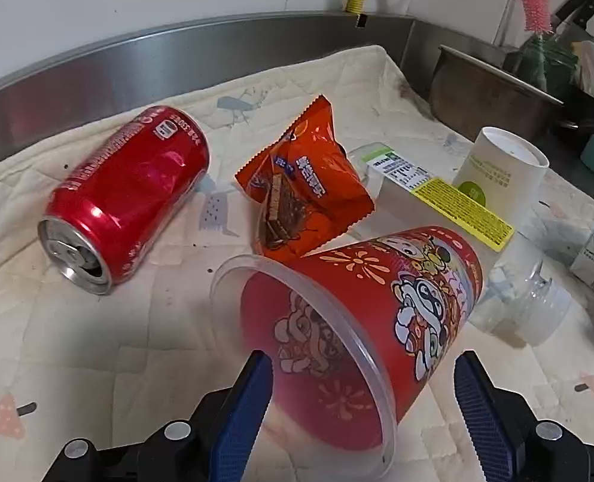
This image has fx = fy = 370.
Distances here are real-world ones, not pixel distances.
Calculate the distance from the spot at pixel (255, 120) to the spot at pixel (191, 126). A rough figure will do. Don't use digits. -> one hundred twenty-eight millimetres
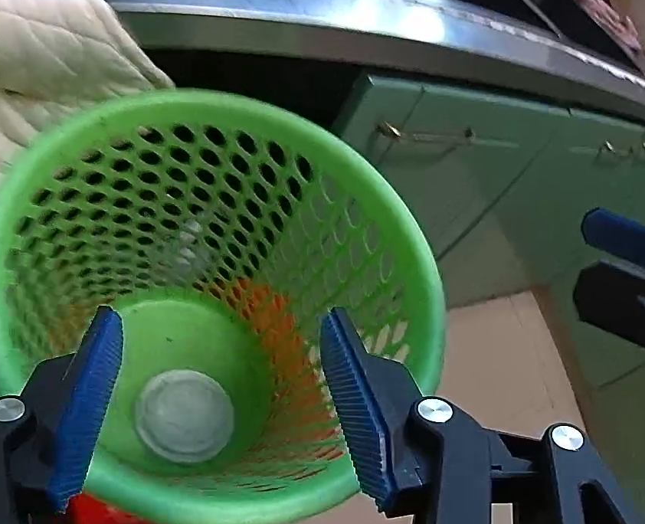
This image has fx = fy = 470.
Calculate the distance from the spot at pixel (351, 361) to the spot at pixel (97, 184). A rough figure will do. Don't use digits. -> two hundred sixty-one millimetres
